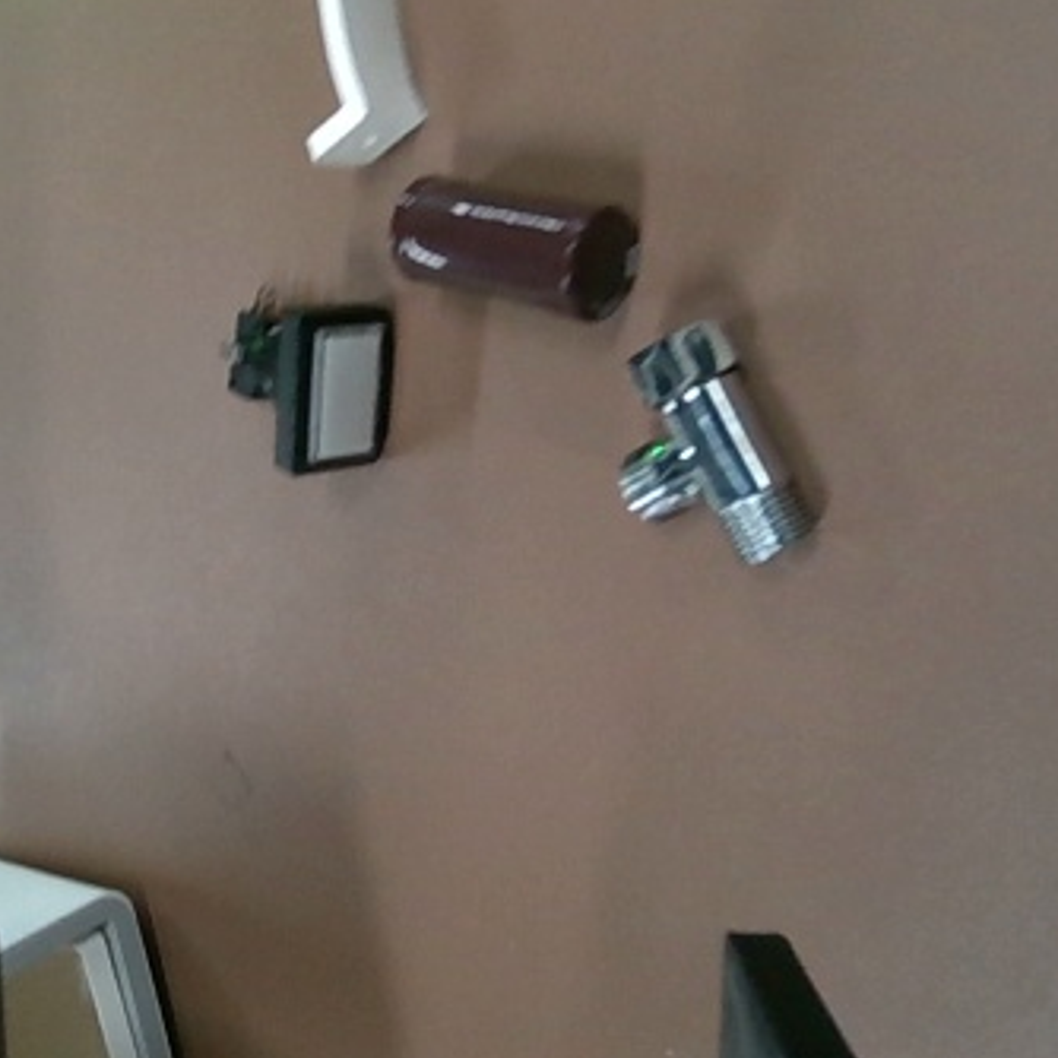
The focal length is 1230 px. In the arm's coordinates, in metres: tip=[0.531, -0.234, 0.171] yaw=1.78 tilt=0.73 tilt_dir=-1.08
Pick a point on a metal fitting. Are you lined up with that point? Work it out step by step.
Metal fitting: pixel (720, 457)
Where the gripper would land if it went straight down: (878, 638)
Gap right in the image ≈ -0.035 m
Gap up in the image ≈ 0.042 m
Image right, in the arm's axes = (cos(yaw), sin(yaw)) = (cos(1.78), sin(1.78)) = (-0.208, 0.978)
Image up, in the arm's axes = (-sin(yaw), cos(yaw)) = (-0.978, -0.208)
Move = gap right * image right + gap up * image up = -0.035 * (-0.208, 0.978) + 0.042 * (-0.978, -0.208) = (-0.034, -0.043) m
Target = tip + move = (0.531, -0.234) + (-0.034, -0.043) = (0.497, -0.277) m
Distance to move = sqrt((-0.034)^2 + (-0.043)^2) = 0.055 m
Lined up (within 0.02 m)? 0.055 >= 0.02, so no
